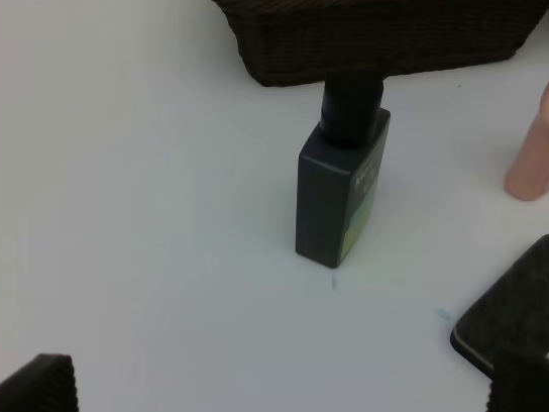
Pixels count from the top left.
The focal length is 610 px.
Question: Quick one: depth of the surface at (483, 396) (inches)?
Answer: approx. 14.6 inches

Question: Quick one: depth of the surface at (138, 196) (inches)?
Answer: approx. 18.4 inches

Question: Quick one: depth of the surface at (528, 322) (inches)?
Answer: approx. 15.2 inches

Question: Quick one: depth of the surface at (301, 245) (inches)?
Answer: approx. 16.5 inches

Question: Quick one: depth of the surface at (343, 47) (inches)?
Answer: approx. 20.1 inches

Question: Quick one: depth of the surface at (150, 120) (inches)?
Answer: approx. 20.3 inches

